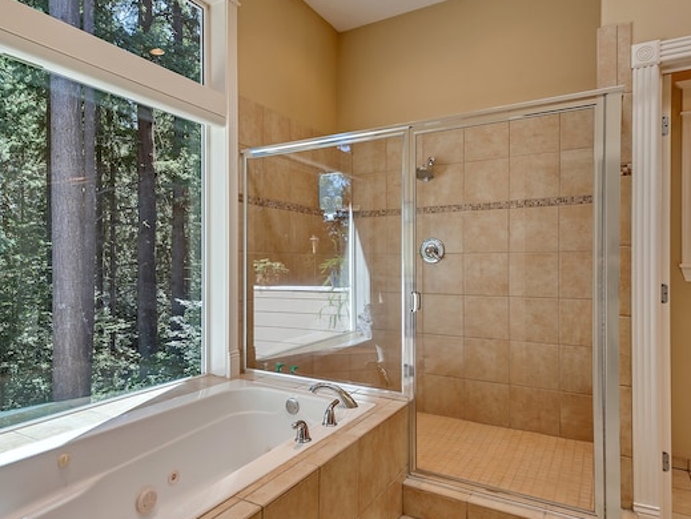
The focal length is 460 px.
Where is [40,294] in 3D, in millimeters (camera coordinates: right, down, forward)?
(-1216, 140, 1774)

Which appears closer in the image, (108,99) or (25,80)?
(25,80)

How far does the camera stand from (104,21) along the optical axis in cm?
196

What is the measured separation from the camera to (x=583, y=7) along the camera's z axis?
108 inches

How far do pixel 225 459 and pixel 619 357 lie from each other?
1764mm

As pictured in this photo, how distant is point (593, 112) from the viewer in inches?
77.1

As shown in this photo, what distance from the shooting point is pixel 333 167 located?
8.97 ft

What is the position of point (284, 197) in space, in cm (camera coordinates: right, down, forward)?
(-37, -38, 278)

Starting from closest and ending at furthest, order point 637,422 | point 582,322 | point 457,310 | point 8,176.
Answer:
point 8,176, point 637,422, point 582,322, point 457,310

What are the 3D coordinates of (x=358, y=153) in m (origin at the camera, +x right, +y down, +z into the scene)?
(0.07, -0.59, 2.60)

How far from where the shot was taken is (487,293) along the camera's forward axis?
286 centimetres

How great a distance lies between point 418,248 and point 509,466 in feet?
3.79

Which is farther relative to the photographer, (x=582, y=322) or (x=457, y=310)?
(x=457, y=310)

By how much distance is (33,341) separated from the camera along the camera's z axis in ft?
5.78

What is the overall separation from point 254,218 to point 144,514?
5.19ft

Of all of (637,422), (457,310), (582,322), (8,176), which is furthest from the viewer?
(457,310)

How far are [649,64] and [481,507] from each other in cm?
198

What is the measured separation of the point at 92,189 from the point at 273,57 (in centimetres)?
147

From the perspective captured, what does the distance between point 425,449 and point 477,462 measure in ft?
0.85

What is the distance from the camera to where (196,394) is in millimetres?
2165

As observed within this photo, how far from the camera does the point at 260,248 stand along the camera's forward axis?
2718mm

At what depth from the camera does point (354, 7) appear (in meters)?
3.17
